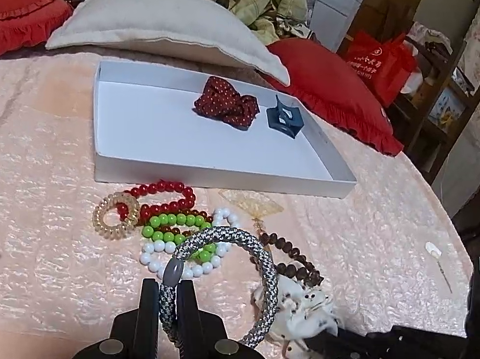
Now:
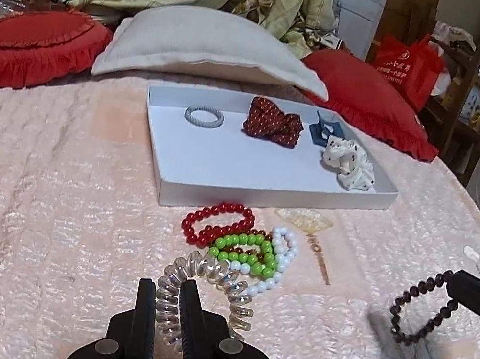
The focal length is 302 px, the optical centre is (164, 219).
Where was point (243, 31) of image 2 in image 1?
[206, 11]
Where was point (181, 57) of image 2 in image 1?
[138, 34]
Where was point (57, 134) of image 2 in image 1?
[1, 107]
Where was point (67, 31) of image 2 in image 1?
[26, 5]
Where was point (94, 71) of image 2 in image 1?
[48, 45]
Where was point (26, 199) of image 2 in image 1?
out of view
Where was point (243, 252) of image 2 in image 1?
[180, 233]
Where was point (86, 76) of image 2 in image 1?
[41, 51]
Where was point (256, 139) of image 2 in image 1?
[207, 119]
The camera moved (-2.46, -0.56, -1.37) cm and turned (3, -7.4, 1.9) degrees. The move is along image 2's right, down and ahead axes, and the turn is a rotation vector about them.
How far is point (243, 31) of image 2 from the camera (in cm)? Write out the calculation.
Same point in image 1: (206, 11)
Lens distortion: too large to triangulate
Estimated depth ≈ 46.6 cm
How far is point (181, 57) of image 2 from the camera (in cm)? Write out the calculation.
Same point in image 1: (138, 34)
Lens distortion: too large to triangulate
Estimated depth ≈ 45.5 cm
